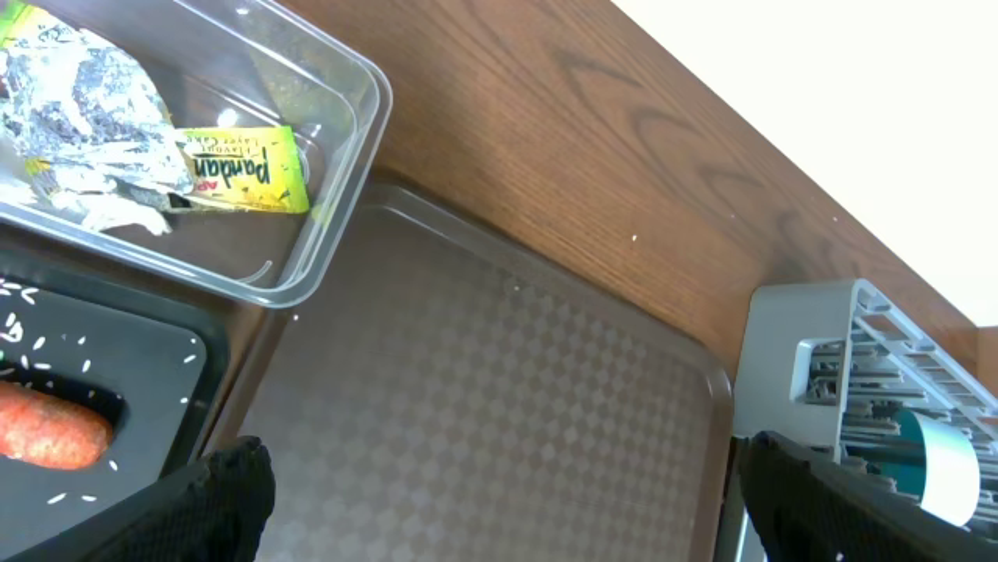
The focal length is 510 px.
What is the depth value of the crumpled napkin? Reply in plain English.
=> The camera's distance to the crumpled napkin comes out to 23.6 cm.
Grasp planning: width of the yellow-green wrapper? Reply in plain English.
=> The estimated width of the yellow-green wrapper is 6.0 cm.
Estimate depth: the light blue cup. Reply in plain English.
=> From the lens, the light blue cup is about 47.2 cm away.
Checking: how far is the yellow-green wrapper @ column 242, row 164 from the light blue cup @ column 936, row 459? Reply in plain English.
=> The yellow-green wrapper and the light blue cup are 63.4 cm apart.
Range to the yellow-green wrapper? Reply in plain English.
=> The camera's distance to the yellow-green wrapper comes out to 29.7 cm.
